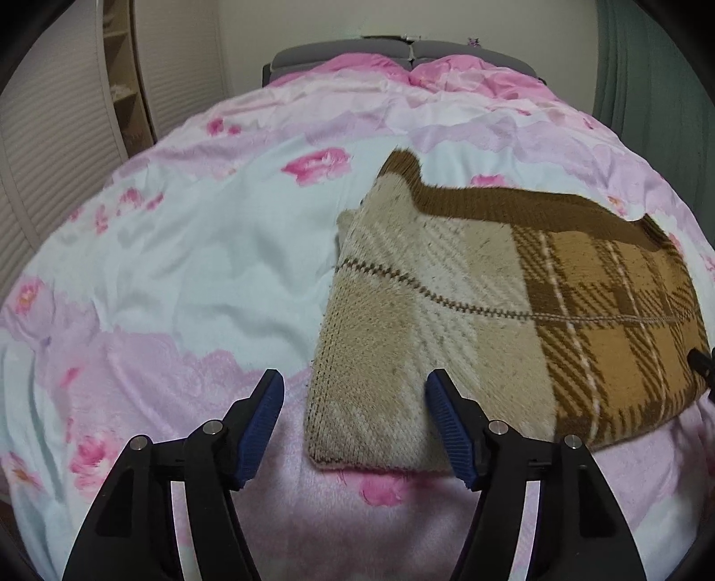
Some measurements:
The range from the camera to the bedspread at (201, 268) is 0.208 meters.
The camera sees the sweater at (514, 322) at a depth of 0.139 meters.
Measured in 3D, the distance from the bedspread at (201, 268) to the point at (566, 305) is 0.277 meters.
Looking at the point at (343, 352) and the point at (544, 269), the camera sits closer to the point at (343, 352).
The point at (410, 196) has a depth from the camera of 0.187 meters.
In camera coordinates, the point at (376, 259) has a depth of 0.146 meters.
